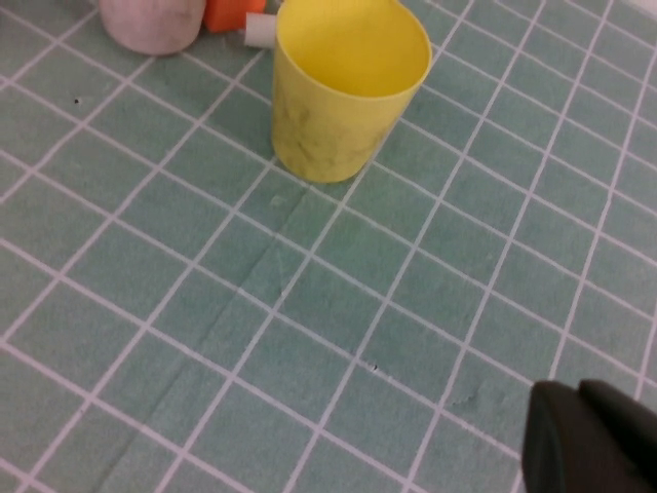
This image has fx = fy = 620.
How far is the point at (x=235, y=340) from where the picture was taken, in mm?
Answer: 307 mm.
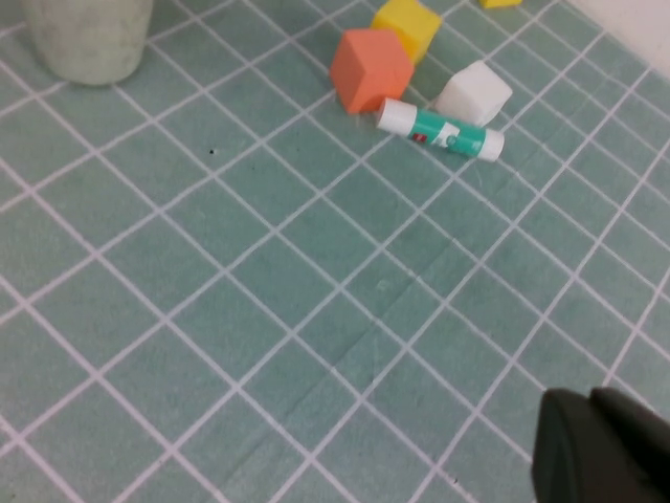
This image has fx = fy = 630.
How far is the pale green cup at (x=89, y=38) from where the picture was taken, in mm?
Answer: 330 mm.
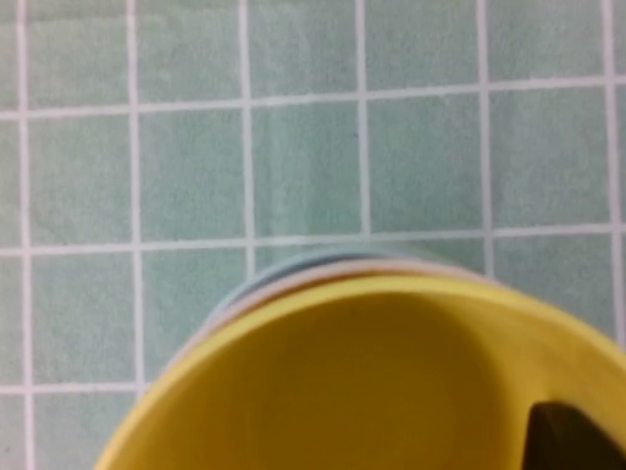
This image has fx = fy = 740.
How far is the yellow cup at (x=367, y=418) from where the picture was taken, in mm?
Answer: 218 mm.
